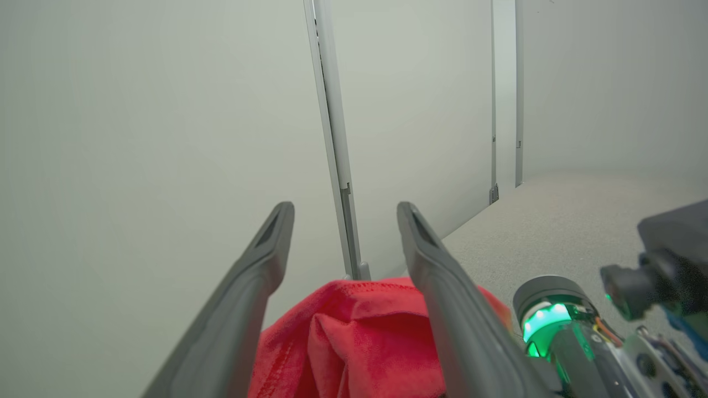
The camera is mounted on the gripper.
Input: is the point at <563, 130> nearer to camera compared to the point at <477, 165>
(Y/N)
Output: Y
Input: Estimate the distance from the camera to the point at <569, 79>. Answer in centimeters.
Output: 103 cm
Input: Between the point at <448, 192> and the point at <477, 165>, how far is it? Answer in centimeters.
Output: 30 cm
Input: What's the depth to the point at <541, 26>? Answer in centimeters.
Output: 104 cm
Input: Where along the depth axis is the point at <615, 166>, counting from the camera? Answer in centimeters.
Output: 99 cm
